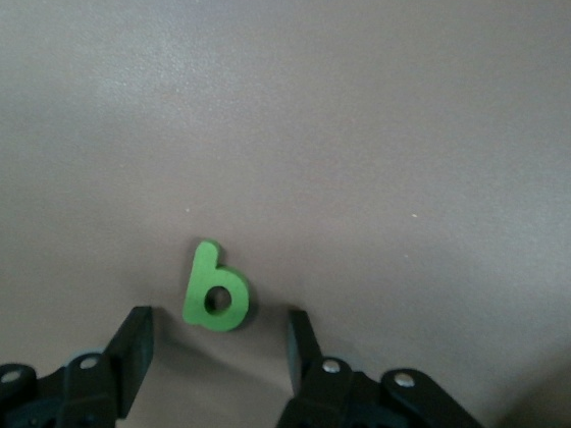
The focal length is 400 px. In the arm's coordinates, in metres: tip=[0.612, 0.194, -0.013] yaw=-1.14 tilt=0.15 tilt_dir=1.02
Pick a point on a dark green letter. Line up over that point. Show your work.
Dark green letter: pixel (214, 291)
Where the gripper would land: (221, 329)
Offset right in the picture ~ -0.002 m
Offset up in the picture ~ 0.017 m
Picture right, in the arm's axes = (cos(yaw), sin(yaw)) = (cos(-1.14), sin(-1.14)) = (0.418, -0.909)
Picture up, in the arm's axes = (-sin(yaw), cos(yaw)) = (0.909, 0.418)
Move = offset right * picture right + offset up * picture up = -0.002 * (0.418, -0.909) + 0.017 * (0.909, 0.418) = (0.015, 0.009) m
Target = tip + move = (0.612, 0.194) + (0.015, 0.009) = (0.627, 0.203) m
Distance to move = sqrt(0.015**2 + 0.009**2) = 0.017 m
Lined up to begin with (within 0.02 m)? 0.017 < 0.02, so yes
